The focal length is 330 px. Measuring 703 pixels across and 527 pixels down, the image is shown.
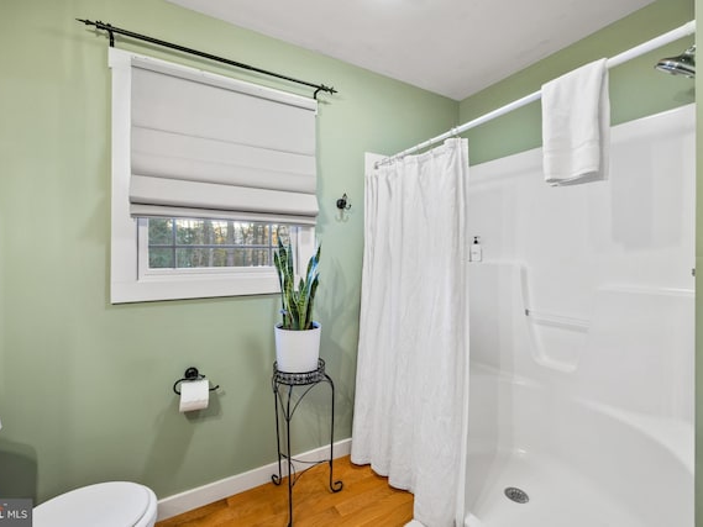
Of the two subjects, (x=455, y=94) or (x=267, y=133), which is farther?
(x=455, y=94)

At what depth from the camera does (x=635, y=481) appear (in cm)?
150

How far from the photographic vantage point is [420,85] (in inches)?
92.2

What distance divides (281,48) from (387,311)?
1.57 meters

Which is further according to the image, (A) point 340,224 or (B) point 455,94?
(B) point 455,94

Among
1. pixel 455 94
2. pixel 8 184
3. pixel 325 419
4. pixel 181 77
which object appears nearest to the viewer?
pixel 8 184

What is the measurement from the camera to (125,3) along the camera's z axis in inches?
57.2

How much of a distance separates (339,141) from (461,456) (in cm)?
176

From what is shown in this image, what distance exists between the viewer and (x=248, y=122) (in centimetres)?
170

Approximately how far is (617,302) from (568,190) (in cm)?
64

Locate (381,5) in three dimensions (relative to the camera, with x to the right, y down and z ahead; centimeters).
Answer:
(14, -122, 159)

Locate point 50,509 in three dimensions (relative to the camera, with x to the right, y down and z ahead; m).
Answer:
(-1.04, 0.85, 1.12)

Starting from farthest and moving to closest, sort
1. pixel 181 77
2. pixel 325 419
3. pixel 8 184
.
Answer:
pixel 325 419 > pixel 181 77 > pixel 8 184

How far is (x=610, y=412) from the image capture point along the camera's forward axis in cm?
166

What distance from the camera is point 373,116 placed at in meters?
2.15

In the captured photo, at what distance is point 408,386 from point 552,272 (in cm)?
108

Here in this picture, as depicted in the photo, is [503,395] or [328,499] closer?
[328,499]

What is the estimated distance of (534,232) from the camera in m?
2.06

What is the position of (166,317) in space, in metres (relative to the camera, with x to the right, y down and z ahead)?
(-0.88, 0.26, 1.56)

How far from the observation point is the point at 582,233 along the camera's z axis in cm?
185

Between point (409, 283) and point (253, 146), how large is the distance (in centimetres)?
107

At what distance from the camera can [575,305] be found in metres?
1.88

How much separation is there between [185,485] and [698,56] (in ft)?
7.69
